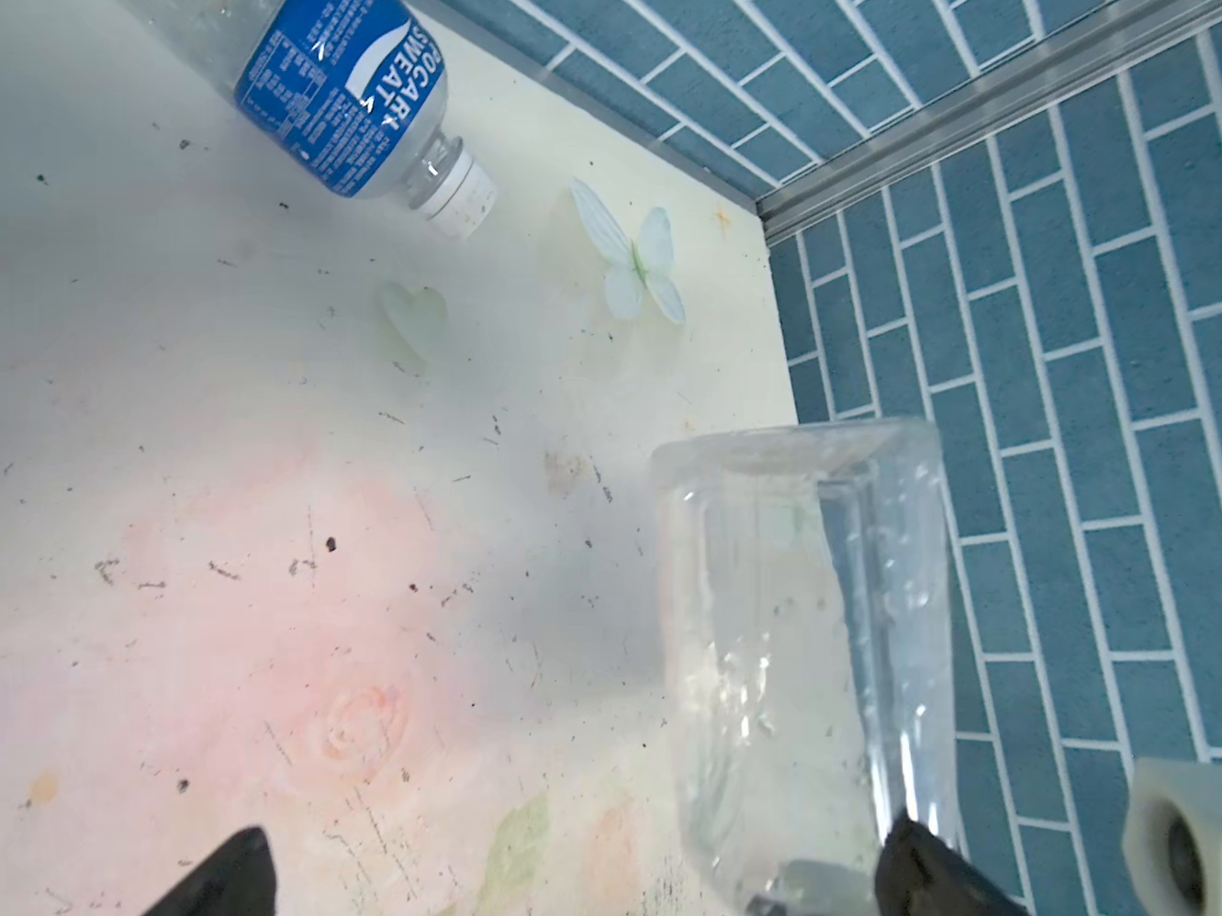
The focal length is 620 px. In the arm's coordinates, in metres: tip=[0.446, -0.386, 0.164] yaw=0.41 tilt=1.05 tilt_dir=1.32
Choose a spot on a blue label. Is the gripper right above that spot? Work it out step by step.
Blue label: pixel (342, 72)
Spot straight below the gripper: (217, 774)
Error right in the picture ≈ -0.011 m (measured parallel to the ground, though from here the point appears right of the landing spot)
Error up in the picture ≈ 0.202 m
Picture right, in the arm's axes = (cos(yaw), sin(yaw)) = (cos(0.41), sin(0.41)) = (0.917, 0.399)
Picture up, in the arm's axes = (-sin(yaw), cos(yaw)) = (-0.399, 0.917)
Move = error right × picture right + error up × picture up = -0.011 × (0.917, 0.399) + 0.202 × (-0.399, 0.917) = (-0.091, 0.181) m
Goal = tip + move = (0.446, -0.386) + (-0.091, 0.181) = (0.355, -0.205) m
Length of the move = √((-0.091)² + 0.181²) = 0.203 m
Lined up (within 0.02 m)? 0.203 ≥ 0.02, so no
